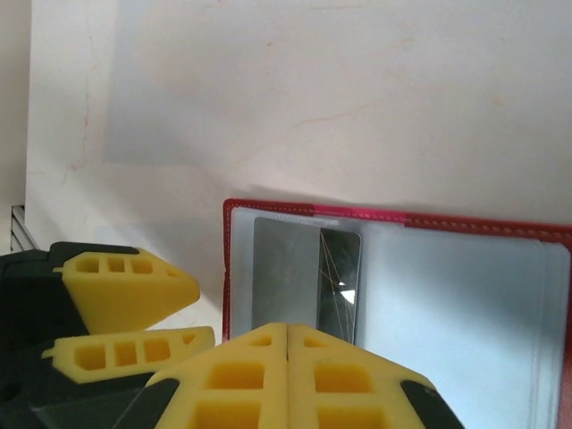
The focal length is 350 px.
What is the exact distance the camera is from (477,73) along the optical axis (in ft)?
0.368

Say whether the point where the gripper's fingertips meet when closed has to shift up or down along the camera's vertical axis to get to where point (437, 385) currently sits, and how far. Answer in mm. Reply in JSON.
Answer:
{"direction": "down", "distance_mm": 27}

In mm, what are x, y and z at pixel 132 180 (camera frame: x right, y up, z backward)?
(-118, 26, -273)

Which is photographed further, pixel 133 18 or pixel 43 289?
pixel 133 18

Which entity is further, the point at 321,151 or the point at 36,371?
the point at 321,151

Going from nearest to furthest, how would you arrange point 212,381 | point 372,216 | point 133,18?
point 212,381
point 372,216
point 133,18

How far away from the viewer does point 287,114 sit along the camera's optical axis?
16.6cm

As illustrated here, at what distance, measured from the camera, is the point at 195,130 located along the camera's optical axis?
215 mm

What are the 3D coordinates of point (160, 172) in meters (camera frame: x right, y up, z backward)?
(-0.086, 0.030, -0.245)

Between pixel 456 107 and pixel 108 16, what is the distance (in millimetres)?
292

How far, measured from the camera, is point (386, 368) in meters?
0.068

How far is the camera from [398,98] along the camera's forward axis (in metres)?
0.130

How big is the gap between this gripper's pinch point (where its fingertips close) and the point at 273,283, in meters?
0.082

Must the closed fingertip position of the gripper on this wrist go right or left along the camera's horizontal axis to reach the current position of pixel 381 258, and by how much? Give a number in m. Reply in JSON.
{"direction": "right", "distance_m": 0.037}

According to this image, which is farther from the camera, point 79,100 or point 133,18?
point 79,100

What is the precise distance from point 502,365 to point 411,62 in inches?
4.19

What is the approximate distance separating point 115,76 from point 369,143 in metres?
0.238

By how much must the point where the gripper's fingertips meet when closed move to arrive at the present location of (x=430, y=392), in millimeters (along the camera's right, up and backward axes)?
(24, 3, 33)

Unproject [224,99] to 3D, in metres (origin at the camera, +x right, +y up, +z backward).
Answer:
(-0.033, 0.064, -0.195)

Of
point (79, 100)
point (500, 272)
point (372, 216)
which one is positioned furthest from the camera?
point (79, 100)

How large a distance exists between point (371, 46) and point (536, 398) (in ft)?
0.432

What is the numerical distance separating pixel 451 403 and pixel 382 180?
0.271 ft

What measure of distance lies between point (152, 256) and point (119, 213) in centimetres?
13.1

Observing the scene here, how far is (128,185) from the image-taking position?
279 millimetres

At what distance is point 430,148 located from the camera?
0.123m

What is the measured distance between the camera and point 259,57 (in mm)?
175

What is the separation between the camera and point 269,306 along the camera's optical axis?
0.179 m
